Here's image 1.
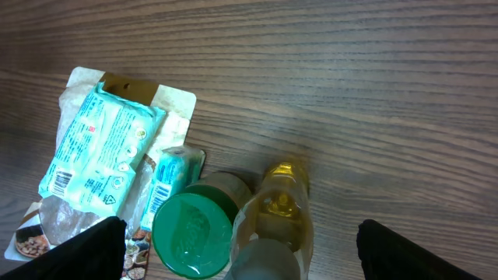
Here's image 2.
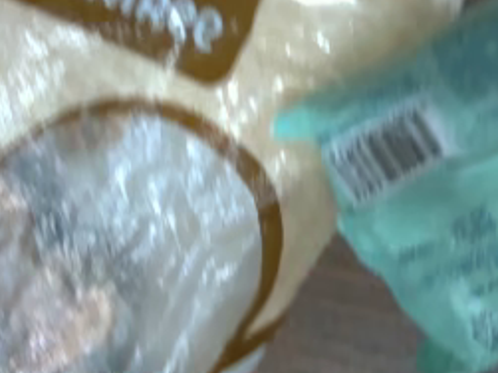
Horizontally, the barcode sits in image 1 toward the left.
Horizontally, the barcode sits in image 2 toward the right.
